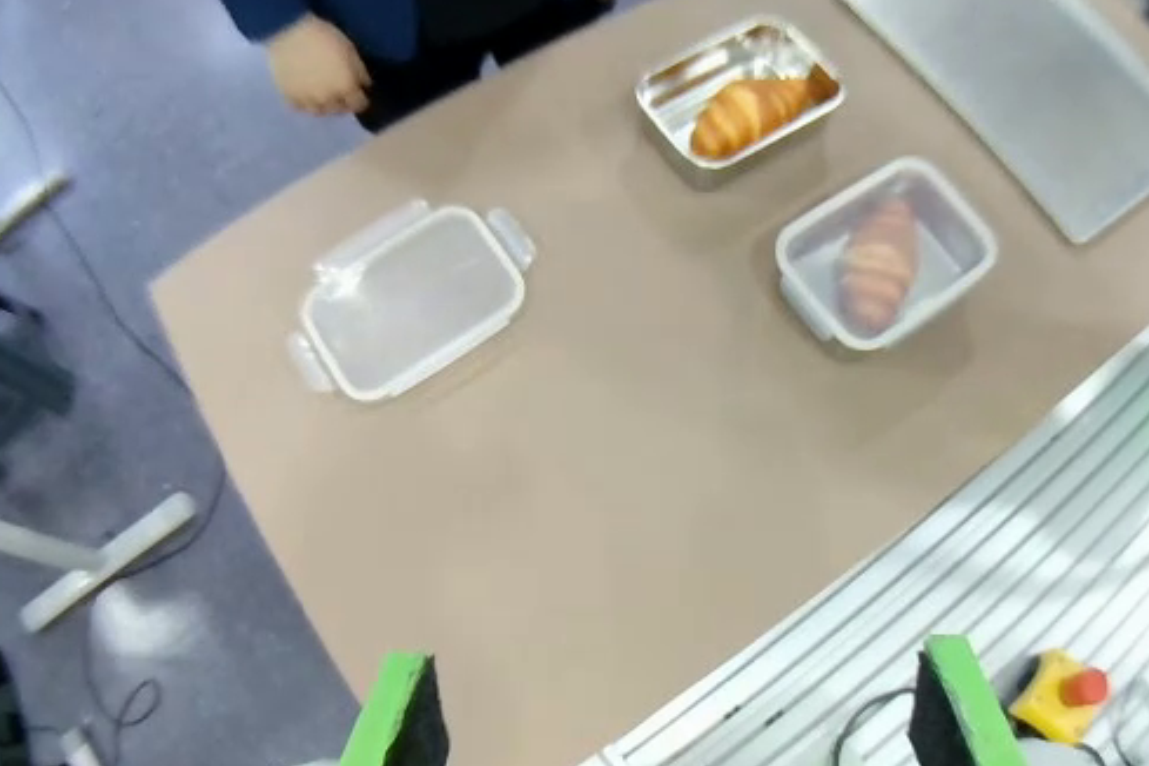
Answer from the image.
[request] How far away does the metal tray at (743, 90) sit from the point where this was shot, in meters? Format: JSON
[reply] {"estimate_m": 0.771}
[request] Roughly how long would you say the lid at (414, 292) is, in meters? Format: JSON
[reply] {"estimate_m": 0.226}
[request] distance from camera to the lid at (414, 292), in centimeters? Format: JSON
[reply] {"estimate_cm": 73.2}
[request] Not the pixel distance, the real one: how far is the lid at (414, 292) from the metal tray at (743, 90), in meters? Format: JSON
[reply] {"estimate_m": 0.362}
